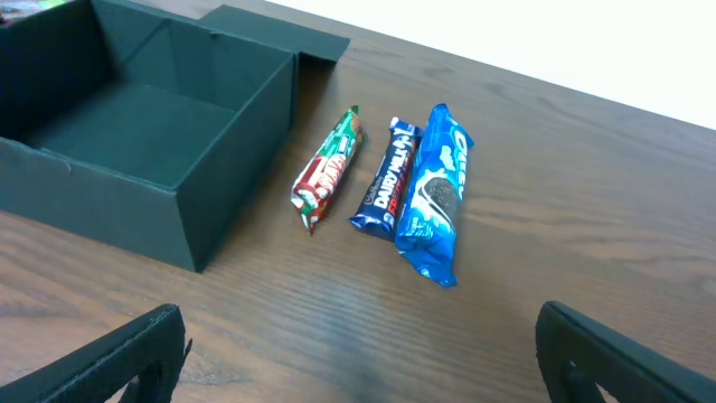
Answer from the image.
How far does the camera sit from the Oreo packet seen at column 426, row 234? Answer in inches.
Around 9.7 inches.
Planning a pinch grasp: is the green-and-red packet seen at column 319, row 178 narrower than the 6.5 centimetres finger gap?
Yep.
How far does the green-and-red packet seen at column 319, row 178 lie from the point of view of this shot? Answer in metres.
Close to 0.286 metres.
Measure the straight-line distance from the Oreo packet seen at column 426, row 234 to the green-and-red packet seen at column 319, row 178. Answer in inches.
The distance is about 3.7 inches.
